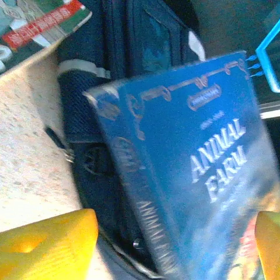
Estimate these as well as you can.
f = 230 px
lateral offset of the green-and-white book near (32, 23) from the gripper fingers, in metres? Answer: 0.133 m left
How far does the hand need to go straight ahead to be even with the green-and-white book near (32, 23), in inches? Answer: approximately 6.4 in
